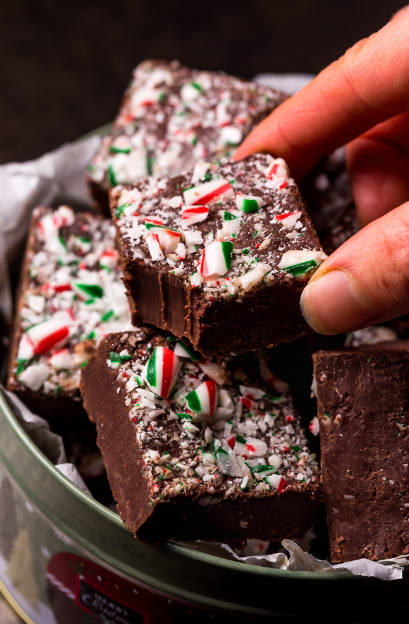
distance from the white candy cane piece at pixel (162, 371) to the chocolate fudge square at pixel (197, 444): 16 mm.
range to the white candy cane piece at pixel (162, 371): 180 mm.
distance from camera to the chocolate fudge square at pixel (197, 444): 180 mm.
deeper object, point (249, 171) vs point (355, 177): Point (355, 177).
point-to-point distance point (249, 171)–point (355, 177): 40 mm.
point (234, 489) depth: 177 mm.
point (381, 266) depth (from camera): 166 mm.
